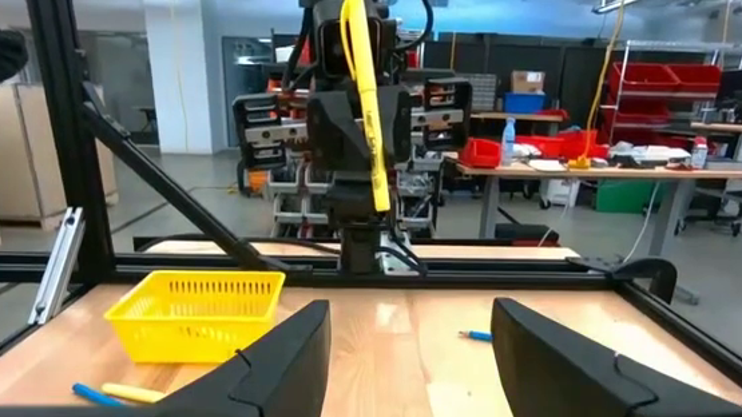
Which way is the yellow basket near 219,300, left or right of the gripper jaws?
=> My answer: left.
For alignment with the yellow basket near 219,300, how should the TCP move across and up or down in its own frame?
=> Go 0.187 meters to the left and 0.186 meters down.
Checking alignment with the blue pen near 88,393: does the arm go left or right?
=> That's left.
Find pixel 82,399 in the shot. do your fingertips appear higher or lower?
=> In the shot, the fingertips appear higher than pixel 82,399.
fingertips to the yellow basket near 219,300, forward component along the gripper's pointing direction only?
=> I'd say 0.352 meters.
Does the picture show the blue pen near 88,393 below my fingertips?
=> Yes.
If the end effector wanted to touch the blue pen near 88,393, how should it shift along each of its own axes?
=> Measured from the fingertips in the gripper's frame, the blue pen near 88,393 lies 0.252 meters to the left, 0.195 meters down and 0.200 meters forward.
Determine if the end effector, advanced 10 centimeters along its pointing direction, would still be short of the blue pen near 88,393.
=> Yes.
